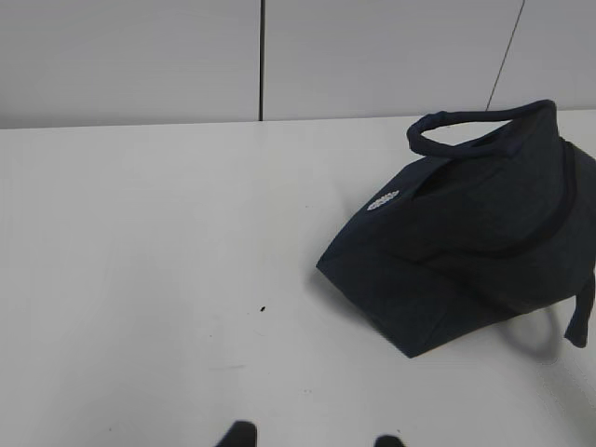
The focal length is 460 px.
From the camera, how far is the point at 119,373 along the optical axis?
0.389 metres

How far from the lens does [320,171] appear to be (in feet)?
1.876

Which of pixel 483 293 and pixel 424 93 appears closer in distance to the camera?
pixel 483 293

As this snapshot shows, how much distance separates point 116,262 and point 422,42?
1.577 ft

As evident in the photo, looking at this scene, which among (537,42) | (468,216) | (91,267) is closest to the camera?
(468,216)

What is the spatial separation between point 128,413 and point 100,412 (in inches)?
0.90

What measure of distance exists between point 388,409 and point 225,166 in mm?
335

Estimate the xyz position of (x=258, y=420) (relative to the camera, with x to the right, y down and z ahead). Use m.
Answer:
(-0.034, 0.167, 0.367)

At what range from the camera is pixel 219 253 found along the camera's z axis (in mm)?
477

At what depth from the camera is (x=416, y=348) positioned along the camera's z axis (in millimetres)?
406

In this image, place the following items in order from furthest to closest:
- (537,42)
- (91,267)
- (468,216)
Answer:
1. (537,42)
2. (91,267)
3. (468,216)

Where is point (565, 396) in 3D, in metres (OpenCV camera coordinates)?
(0.226, 0.158, 0.392)

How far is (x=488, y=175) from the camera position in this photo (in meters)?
0.311

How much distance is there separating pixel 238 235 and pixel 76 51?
1.019 ft

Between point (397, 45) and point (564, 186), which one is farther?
point (397, 45)

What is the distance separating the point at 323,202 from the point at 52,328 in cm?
30.1

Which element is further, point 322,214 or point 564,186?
point 322,214

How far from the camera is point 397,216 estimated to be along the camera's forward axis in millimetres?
356

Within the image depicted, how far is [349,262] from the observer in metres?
0.400

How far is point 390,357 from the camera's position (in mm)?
409

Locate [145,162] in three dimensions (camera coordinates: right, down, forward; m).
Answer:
(-0.192, -0.060, 0.567)

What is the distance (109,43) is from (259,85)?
0.193m

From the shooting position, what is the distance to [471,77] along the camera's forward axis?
0.682m
